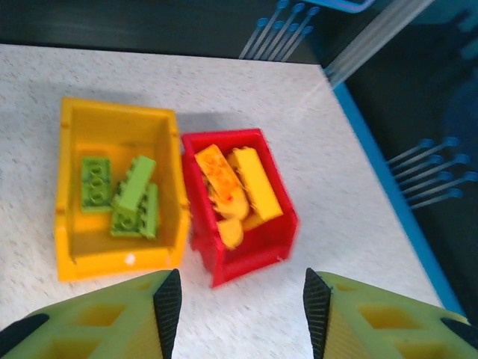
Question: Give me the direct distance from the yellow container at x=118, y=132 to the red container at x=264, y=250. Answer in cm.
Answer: Approx. 23.4 centimetres

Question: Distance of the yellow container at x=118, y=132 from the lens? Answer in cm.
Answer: Approx. 35.4 centimetres

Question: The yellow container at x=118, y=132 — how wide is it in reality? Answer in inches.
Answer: Approx. 4.7 inches

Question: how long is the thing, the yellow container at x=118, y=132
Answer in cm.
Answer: Approx. 17.9 centimetres

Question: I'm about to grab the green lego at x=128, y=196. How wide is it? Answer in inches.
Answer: Approx. 1.0 inches

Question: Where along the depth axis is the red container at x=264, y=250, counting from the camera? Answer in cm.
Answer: Approx. 37.3 centimetres

